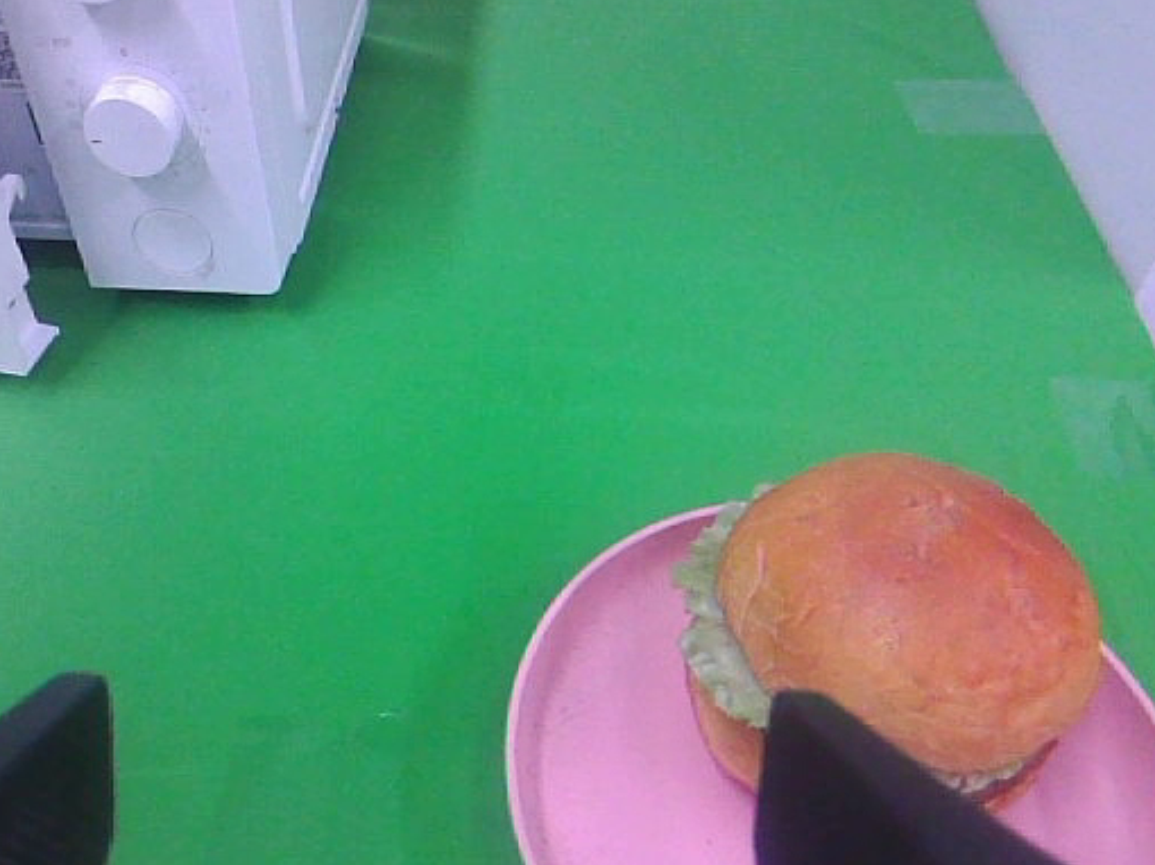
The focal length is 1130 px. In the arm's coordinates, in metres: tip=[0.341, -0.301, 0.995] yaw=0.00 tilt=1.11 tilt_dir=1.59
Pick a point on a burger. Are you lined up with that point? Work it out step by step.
Burger: at (886, 585)
Going straight down, the gripper lands: below the picture
Offset right in the picture ≈ 0.117 m
Offset up in the picture ≈ 0.124 m
Picture right, in the arm's axes = (cos(yaw), sin(yaw)) = (cos(0.00), sin(0.00)) = (1.000, 0.000)
Picture up, in the arm's axes = (-sin(yaw), cos(yaw)) = (0.000, 1.000)
Move = offset right × picture right + offset up × picture up = 0.117 × (1.000, 0.000) + 0.124 × (0.000, 1.000) = (0.117, 0.124) m
New position = tip + move = (0.341, -0.301) + (0.117, 0.124) = (0.458, -0.177) m
Distance to move = √(0.117² + 0.124²) = 0.170 m
Lined up (within 0.02 m)? 0.170 ≥ 0.02, so no
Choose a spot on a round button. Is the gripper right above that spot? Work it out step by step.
Round button: at (170, 236)
Going straight down, the gripper lands: below the picture
Offset right in the picture ≈ -0.121 m
Offset up in the picture ≈ 0.355 m
Picture right, in the arm's axes = (cos(yaw), sin(yaw)) = (cos(0.00), sin(0.00)) = (1.000, 0.000)
Picture up, in the arm's axes = (-sin(yaw), cos(yaw)) = (0.000, 1.000)
Move = offset right × picture right + offset up × picture up = -0.121 × (1.000, 0.000) + 0.355 × (0.000, 1.000) = (-0.121, 0.355) m
New position = tip + move = (0.341, -0.301) + (-0.121, 0.355) = (0.220, 0.054) m
Distance to move = √((-0.121)² + 0.355²) = 0.375 m
Lined up (within 0.02 m)? 0.375 ≥ 0.02, so no
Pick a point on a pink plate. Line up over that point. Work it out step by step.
Pink plate: at (635, 834)
Going straight down, the gripper lands: below the picture
Offset right in the picture ≈ 0.058 m
Offset up in the picture ≈ 0.101 m
Picture right, in the arm's axes = (cos(yaw), sin(yaw)) = (cos(0.00), sin(0.00)) = (1.000, 0.000)
Picture up, in the arm's axes = (-sin(yaw), cos(yaw)) = (0.000, 1.000)
Move = offset right × picture right + offset up × picture up = 0.058 × (1.000, 0.000) + 0.101 × (0.000, 1.000) = (0.058, 0.101) m
New position = tip + move = (0.341, -0.301) + (0.058, 0.101) = (0.399, -0.200) m
Distance to move = √(0.058² + 0.101²) = 0.116 m
Lined up before the move (within 0.02 m)? 0.116 ≥ 0.02, so no
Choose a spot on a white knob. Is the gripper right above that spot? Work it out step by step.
White knob: at (132, 121)
Going straight down, the gripper lands: below the picture
Offset right in the picture ≈ -0.121 m
Offset up in the picture ≈ 0.340 m
Picture right, in the arm's axes = (cos(yaw), sin(yaw)) = (cos(0.00), sin(0.00)) = (1.000, 0.000)
Picture up, in the arm's axes = (-sin(yaw), cos(yaw)) = (0.000, 1.000)
Move = offset right × picture right + offset up × picture up = -0.121 × (1.000, 0.000) + 0.340 × (0.000, 1.000) = (-0.121, 0.340) m
New position = tip + move = (0.341, -0.301) + (-0.121, 0.340) = (0.220, 0.039) m
Distance to move = √((-0.121)² + 0.340²) = 0.361 m
Lined up (within 0.02 m)? 0.361 ≥ 0.02, so no
